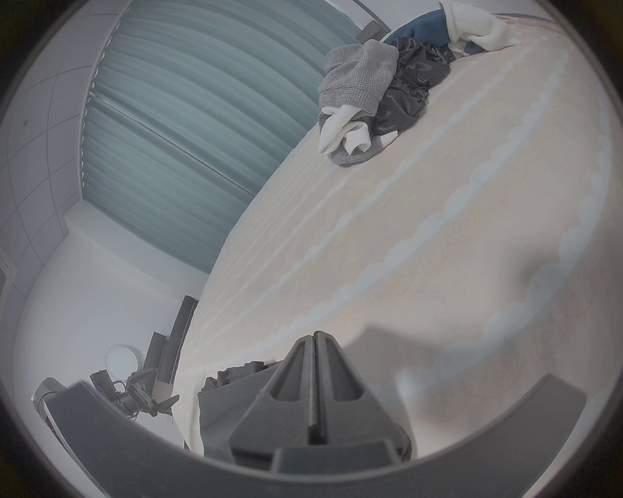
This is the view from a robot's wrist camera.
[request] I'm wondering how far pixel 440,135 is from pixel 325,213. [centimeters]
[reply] About 16.4 centimetres.
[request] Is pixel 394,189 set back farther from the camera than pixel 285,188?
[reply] No.
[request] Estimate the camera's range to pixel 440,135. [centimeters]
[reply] About 12.4 centimetres.
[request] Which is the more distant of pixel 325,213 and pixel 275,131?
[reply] Pixel 275,131.
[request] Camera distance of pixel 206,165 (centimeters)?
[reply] About 132.4 centimetres.
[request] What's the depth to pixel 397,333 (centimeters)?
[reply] About 8.8 centimetres.
